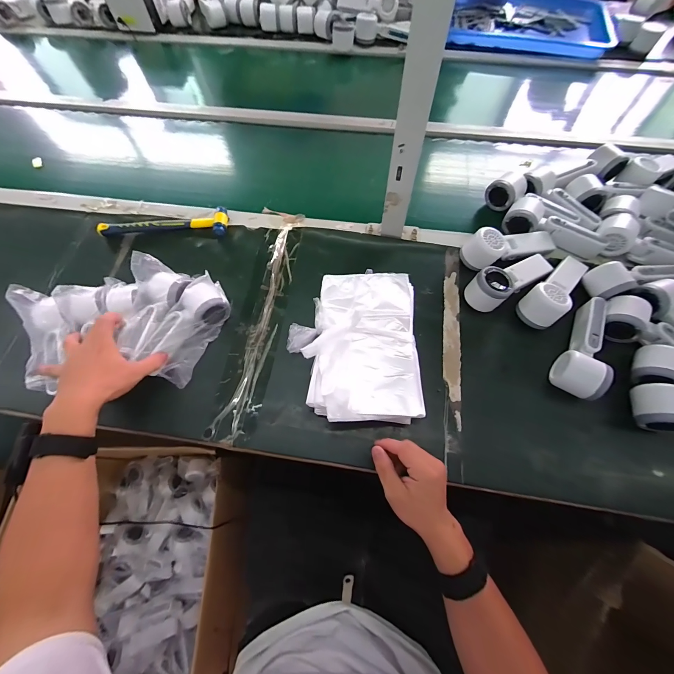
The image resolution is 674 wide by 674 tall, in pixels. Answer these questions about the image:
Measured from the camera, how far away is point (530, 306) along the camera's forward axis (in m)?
0.493

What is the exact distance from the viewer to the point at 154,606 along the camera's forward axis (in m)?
0.764

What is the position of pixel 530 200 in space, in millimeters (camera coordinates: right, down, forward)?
(363, -256, 581)

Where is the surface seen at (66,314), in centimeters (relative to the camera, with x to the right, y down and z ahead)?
(-41.9, -3.5, 48.1)

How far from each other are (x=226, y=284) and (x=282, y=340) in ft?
0.518

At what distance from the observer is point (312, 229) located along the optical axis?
0.591 meters

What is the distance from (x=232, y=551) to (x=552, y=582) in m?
0.612

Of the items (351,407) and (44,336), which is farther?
(44,336)

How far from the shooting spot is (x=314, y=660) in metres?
0.402

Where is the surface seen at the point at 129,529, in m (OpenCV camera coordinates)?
(-0.572, 0.531, 0.858)

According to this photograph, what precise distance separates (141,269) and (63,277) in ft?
0.726

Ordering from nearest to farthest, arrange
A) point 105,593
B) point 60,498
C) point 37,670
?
point 37,670 < point 60,498 < point 105,593

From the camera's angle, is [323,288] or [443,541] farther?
[323,288]

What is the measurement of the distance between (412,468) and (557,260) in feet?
1.559

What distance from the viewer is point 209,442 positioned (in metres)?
0.448

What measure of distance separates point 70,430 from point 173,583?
69.4cm

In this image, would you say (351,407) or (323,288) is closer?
(351,407)

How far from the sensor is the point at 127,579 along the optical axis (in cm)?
82.2

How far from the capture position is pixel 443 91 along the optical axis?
95.2 cm

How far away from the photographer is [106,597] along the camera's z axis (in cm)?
80.1

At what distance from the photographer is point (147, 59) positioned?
99.6cm

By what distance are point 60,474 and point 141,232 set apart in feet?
1.458

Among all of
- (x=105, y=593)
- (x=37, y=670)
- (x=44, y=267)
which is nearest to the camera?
(x=37, y=670)
